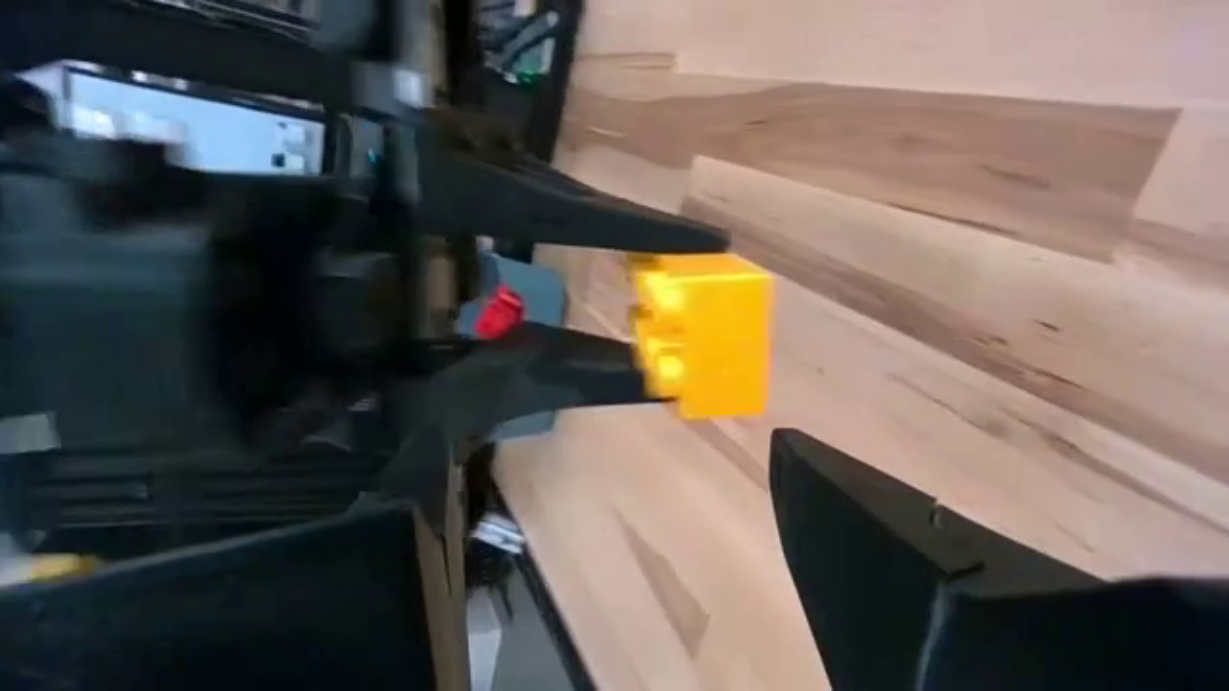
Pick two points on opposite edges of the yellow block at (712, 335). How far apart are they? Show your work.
Real size ≈ 3.1 cm
Opposite edges: (636, 337), (768, 334)
Apparent size = √((768 − 636)² + (337 − 334)²) = 132 px
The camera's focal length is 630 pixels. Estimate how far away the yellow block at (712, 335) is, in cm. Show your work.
Distance = focal length × real size / apparent size = 630 × 3.1 / 132 = 14.8 cm
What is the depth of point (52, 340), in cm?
11.3
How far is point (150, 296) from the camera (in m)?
0.114
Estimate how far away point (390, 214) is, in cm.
16.8
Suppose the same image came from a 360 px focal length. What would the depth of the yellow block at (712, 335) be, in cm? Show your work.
Distance = focal length × real size / apparent size = 360 × 3.1 / 132 = 8.5 cm
